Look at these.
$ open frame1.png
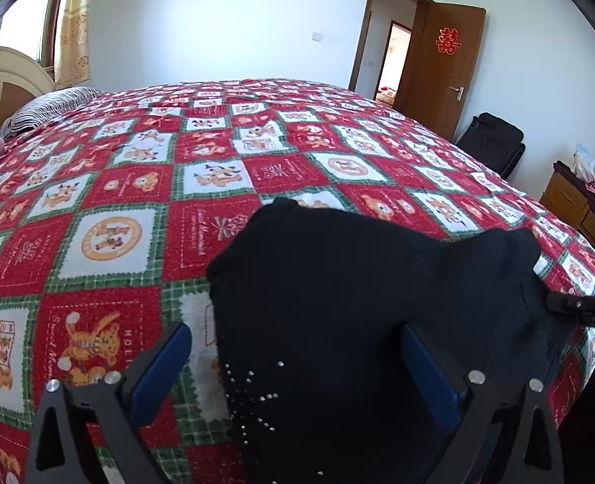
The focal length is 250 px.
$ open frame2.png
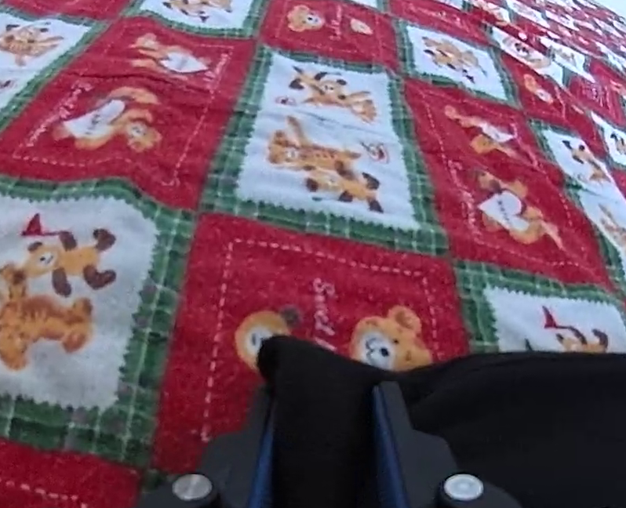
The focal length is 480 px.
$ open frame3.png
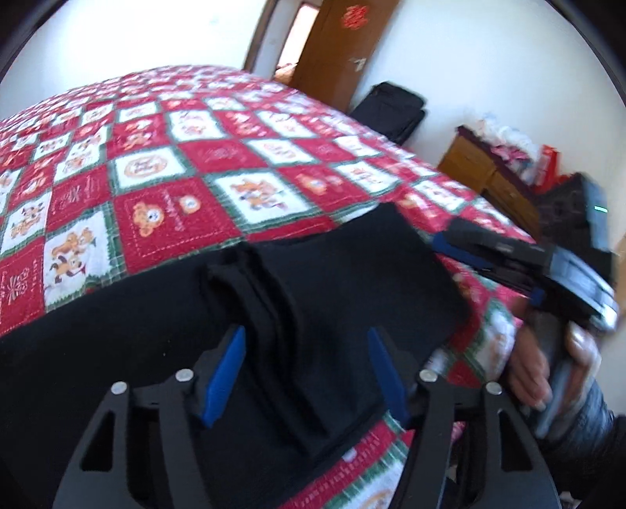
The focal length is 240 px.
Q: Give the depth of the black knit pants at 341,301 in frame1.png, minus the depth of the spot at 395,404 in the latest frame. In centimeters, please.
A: 5.4
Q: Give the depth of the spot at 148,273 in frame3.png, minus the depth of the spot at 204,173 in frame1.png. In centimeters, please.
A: -13.8
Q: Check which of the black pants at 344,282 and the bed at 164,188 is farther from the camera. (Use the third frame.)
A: bed
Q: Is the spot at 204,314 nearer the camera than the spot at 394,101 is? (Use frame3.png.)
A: Yes.
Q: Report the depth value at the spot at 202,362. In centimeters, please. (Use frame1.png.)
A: 10.8
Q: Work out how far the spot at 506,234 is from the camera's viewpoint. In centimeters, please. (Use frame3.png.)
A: 28.9
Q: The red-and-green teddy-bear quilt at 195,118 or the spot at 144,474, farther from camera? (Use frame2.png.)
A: red-and-green teddy-bear quilt at 195,118
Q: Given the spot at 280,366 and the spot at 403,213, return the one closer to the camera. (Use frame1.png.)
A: spot at 280,366
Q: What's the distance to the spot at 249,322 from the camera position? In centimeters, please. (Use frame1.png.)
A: 11.0
